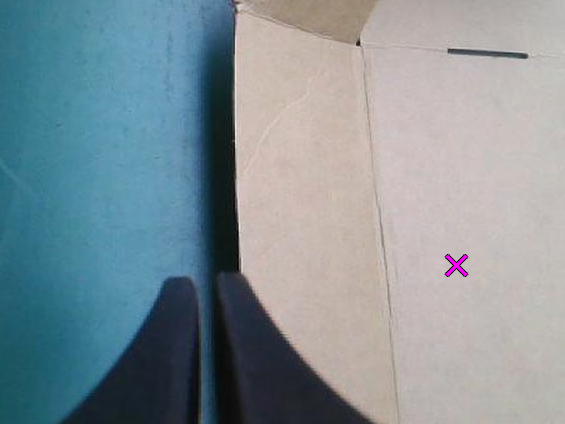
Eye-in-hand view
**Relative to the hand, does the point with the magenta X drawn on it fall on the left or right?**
right

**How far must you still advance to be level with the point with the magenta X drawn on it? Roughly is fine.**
8 inches

